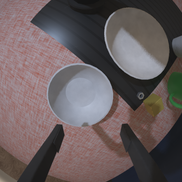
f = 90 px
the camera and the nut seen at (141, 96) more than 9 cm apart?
yes
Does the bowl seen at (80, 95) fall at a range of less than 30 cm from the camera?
yes
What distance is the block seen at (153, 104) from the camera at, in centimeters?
17.2 cm or so.
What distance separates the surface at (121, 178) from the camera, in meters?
0.424 m or so.
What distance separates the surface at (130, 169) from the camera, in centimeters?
I'd say 42.6 cm.
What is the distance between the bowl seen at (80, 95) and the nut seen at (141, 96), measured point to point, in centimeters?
Around 15.1 cm.
